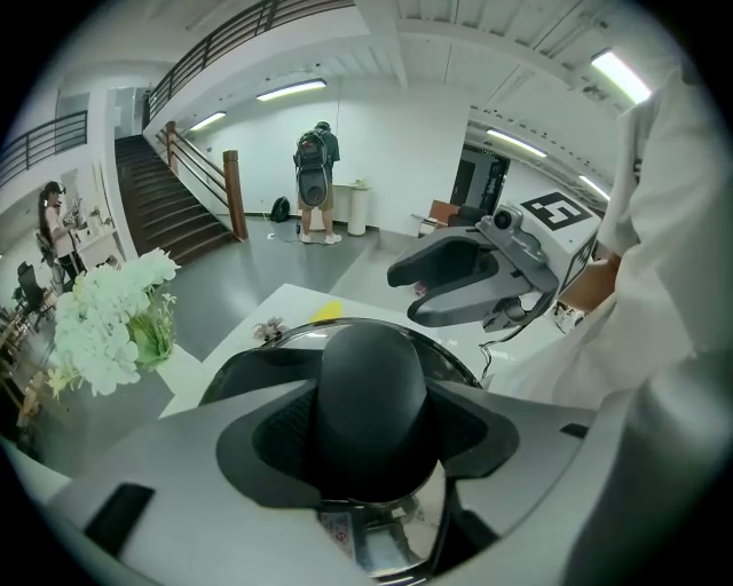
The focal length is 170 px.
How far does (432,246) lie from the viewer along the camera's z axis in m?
0.157

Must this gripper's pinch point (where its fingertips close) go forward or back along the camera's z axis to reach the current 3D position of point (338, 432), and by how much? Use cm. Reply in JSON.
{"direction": "back", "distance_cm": 3.7}

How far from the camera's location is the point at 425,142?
79.15 inches

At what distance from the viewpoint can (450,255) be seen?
0.541ft

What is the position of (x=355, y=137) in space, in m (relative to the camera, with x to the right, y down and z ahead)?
(-0.212, -2.494, 2.161)

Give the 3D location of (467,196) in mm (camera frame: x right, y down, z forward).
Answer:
(3217, -3256, 4741)

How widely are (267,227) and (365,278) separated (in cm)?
214.5

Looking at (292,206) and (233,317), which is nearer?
(233,317)

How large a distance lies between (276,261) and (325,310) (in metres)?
1.665

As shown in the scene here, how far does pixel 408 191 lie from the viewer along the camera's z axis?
248.7cm

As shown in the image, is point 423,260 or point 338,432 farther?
point 423,260

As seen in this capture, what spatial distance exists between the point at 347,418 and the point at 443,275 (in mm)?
158

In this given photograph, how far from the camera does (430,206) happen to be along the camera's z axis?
8.327 ft

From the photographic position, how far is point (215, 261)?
1.676 meters

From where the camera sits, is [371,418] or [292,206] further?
[292,206]

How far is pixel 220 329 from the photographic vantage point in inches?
41.13

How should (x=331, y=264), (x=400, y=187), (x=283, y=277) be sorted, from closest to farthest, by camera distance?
(x=283, y=277) < (x=331, y=264) < (x=400, y=187)

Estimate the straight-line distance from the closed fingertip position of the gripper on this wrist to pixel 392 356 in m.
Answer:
0.017

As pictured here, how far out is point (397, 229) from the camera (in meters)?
2.868

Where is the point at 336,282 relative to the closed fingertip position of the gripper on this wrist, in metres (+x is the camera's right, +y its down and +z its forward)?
(-0.324, -0.185, 1.530)

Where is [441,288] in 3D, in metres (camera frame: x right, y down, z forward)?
(0.055, -0.005, 0.125)

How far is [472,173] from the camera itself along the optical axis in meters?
4.362

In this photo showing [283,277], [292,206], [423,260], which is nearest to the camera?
[423,260]

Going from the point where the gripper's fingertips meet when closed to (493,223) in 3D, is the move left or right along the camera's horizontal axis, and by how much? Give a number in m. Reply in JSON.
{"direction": "right", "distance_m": 0.118}

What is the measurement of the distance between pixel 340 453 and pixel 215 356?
1.702 ft

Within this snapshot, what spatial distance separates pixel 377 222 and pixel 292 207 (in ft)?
5.675

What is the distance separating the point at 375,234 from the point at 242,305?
7.527 feet
